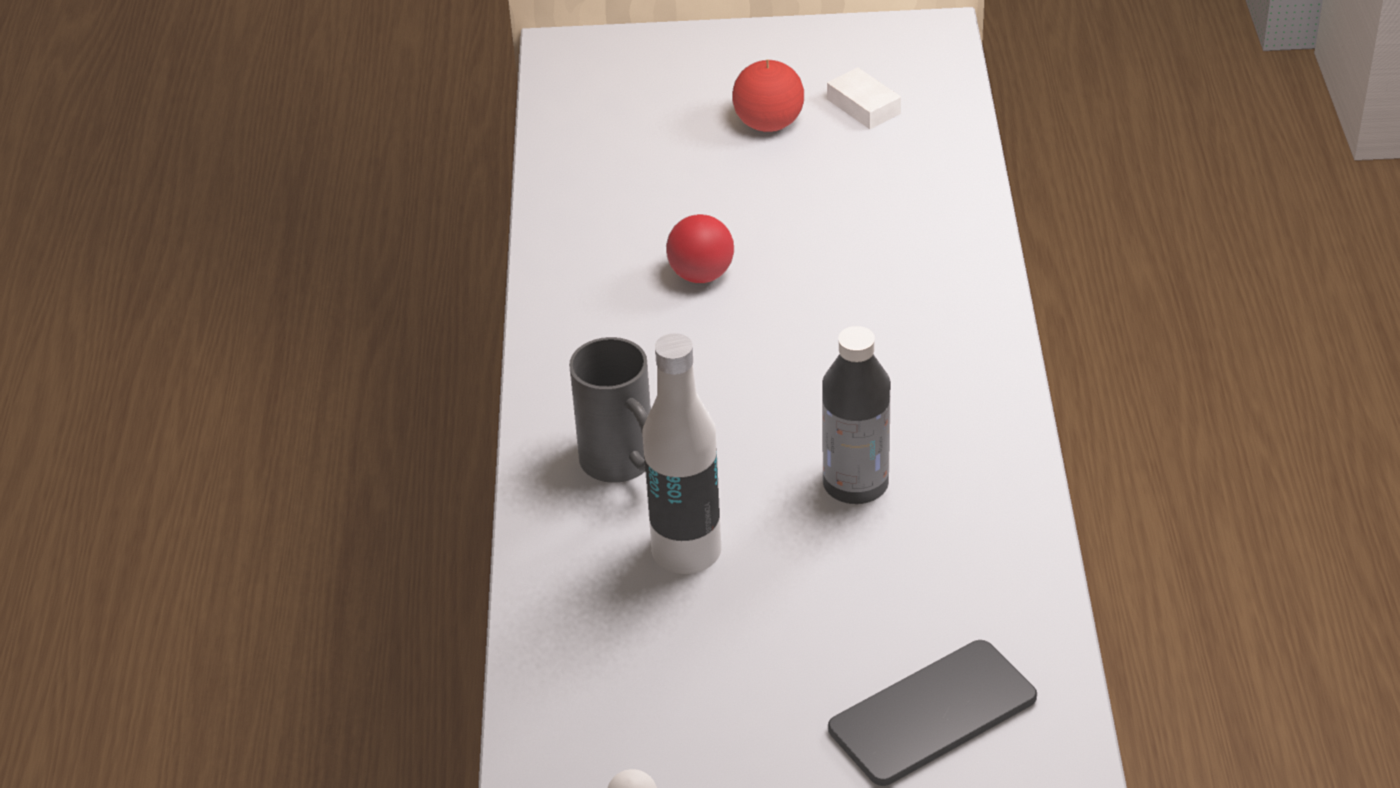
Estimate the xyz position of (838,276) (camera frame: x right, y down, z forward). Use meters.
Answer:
(0.133, -0.113, 2.309)

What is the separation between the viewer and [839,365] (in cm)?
200.1

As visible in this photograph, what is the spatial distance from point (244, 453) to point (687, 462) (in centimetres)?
143.7

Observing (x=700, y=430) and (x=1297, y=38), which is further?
(x=1297, y=38)

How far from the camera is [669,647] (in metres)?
1.967

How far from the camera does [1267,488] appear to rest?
3115 millimetres

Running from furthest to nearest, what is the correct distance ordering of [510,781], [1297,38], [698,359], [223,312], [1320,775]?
[1297,38] > [223,312] > [1320,775] > [698,359] > [510,781]

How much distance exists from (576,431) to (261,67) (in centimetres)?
199.7

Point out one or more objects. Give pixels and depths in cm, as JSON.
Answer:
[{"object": "ball", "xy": [700, 248], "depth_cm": 226.3}, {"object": "phone", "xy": [931, 712], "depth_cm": 189.5}]

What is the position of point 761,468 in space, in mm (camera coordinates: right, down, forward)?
(54, 66, 2118)

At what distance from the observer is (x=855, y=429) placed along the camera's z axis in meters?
2.020

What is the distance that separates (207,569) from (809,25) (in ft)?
3.555

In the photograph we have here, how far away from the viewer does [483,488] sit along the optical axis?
317.4 centimetres

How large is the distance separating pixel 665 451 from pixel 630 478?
0.600 ft

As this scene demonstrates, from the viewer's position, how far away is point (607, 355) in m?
2.097

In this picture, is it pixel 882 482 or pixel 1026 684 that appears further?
pixel 882 482

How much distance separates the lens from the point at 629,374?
210.6cm

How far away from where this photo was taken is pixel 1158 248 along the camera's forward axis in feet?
11.431
